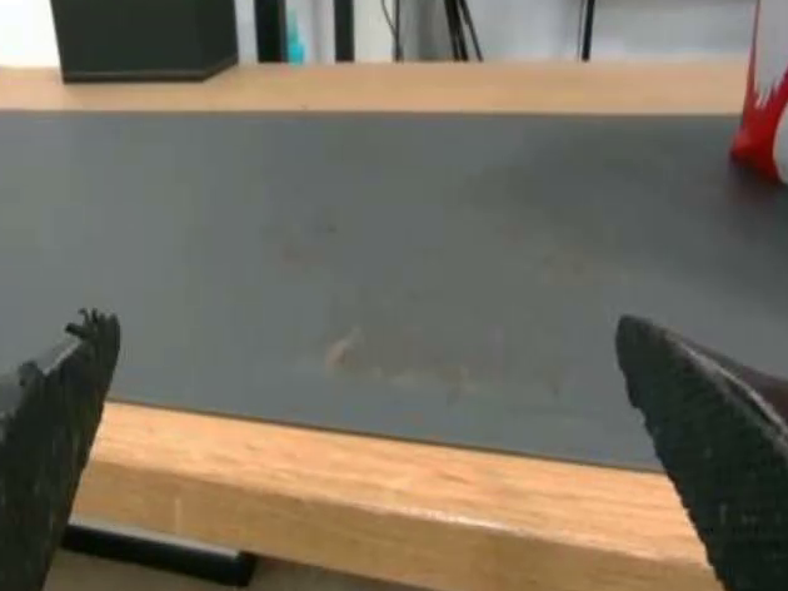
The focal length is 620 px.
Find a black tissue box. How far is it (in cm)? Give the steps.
Position in the image: (129, 26)
Edges: (56, 33), (235, 21)
Apparent span = √((235 - 56)² + (33 - 21)²) = 179 px
Actual span ≈ 22.3 cm
Depth = focal length × actual span / apparent span = 620 × 22.3 / 179 = 77.2 cm
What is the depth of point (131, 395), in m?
0.267
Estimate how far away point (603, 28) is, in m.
2.739
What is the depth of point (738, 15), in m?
2.601
